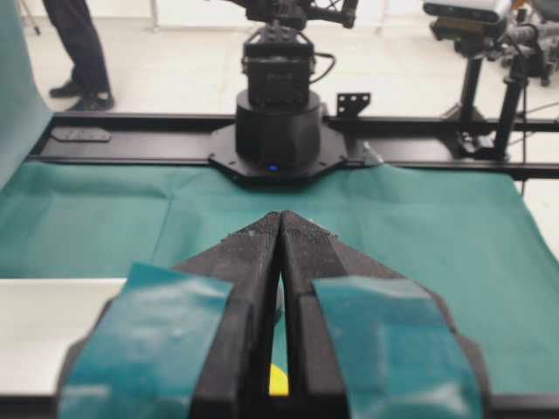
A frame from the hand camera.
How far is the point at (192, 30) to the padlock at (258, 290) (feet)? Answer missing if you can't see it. missing
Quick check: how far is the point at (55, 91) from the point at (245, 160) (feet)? Around 8.3ft.
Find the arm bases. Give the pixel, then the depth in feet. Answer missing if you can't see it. (279, 132), 2.5ft
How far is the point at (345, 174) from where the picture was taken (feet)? Around 2.6ft.
